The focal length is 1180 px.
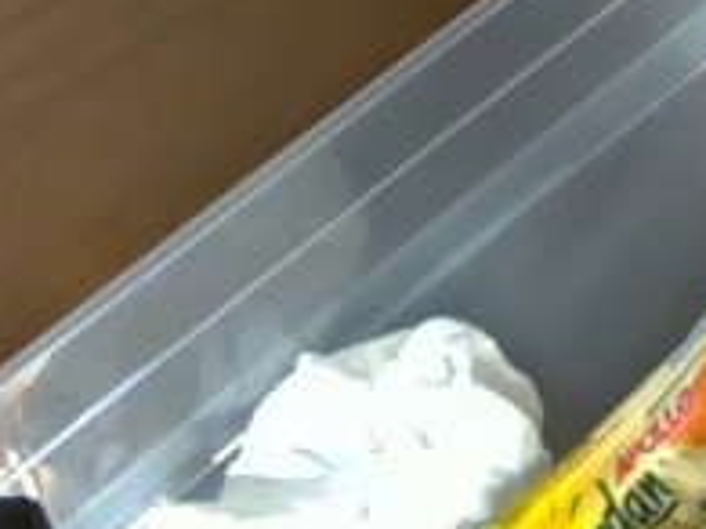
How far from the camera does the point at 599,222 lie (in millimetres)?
362

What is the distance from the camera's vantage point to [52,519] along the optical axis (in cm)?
33.7

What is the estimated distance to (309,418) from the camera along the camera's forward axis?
0.344 meters

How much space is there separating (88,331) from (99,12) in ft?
0.635

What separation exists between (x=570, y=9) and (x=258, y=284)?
0.351 feet

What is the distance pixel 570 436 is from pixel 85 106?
206 mm

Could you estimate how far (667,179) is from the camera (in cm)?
36.0

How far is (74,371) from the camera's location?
293 mm

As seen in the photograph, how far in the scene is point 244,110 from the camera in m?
0.415

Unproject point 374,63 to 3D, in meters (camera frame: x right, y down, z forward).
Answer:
(0.009, -0.069, 0.407)

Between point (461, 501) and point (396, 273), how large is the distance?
0.249ft

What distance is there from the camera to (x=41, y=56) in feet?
1.458

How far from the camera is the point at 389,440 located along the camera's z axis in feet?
1.071

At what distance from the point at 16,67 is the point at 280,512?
7.89 inches

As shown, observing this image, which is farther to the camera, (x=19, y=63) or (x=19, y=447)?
(x=19, y=63)

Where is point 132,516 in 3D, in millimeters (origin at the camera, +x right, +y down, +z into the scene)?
(-58, 69, 356)

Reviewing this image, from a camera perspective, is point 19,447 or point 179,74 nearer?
point 19,447

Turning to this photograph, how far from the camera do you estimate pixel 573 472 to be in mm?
309

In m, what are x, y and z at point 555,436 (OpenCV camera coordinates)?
(0.060, 0.051, 0.346)

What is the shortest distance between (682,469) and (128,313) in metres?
0.148
